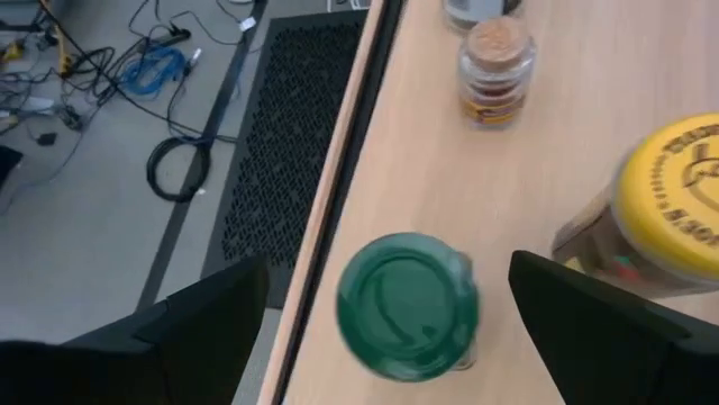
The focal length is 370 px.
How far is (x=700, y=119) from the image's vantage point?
102 millimetres

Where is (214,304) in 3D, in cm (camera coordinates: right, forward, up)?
(-3.0, 7.3, -2.0)

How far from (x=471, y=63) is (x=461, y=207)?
3.23 inches

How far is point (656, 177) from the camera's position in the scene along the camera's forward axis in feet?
0.333

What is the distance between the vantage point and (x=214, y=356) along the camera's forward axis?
7.3cm

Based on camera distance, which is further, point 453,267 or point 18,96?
point 18,96

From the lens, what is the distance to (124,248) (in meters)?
1.441

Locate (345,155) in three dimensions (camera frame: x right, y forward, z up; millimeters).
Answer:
(-19, 414, 57)

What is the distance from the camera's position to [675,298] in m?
0.179

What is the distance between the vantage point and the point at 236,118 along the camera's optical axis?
58.86 inches

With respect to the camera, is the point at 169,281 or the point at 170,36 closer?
the point at 169,281

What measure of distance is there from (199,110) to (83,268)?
2.613 ft

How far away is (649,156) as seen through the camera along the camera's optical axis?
0.104m

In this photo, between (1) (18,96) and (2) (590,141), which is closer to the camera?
(2) (590,141)

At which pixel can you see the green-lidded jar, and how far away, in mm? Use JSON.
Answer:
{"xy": [409, 304], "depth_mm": 109}

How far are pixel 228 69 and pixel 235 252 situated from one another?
48.91 inches

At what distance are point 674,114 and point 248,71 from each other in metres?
1.600

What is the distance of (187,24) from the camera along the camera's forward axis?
1.773 metres
